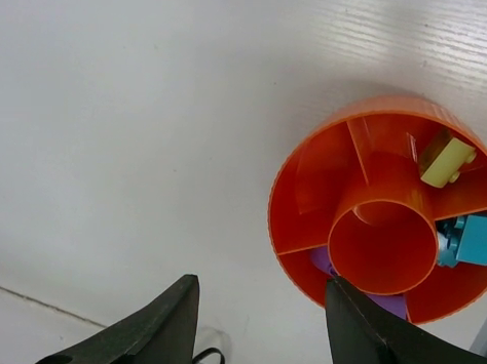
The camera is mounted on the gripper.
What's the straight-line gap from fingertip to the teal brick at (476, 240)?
I'd put it at 15.6 cm.
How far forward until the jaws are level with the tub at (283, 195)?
It's 12.5 cm.
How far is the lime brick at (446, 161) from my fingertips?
15.9 cm.
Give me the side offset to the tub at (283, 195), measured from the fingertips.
Approximately 1.5 cm to the right.
